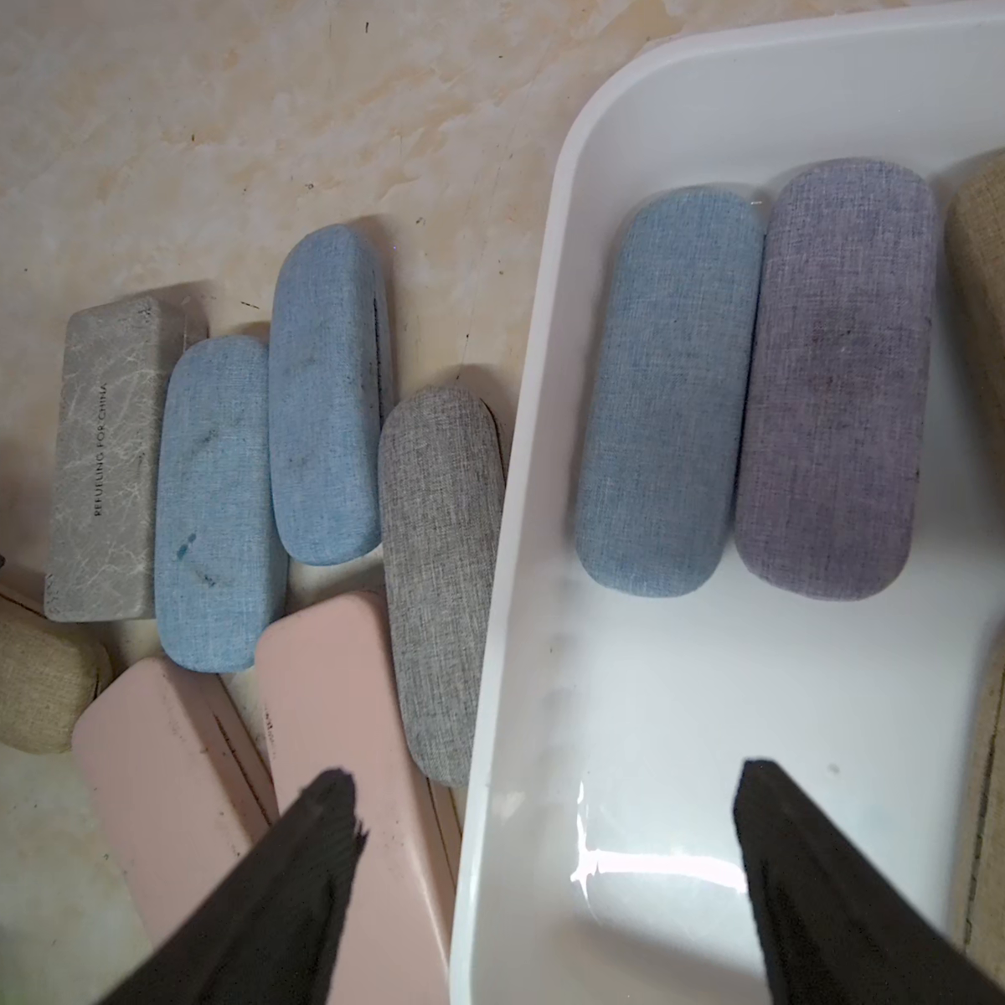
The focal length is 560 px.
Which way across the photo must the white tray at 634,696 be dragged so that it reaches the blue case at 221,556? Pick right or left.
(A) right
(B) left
B
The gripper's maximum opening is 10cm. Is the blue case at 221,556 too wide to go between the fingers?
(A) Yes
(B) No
B
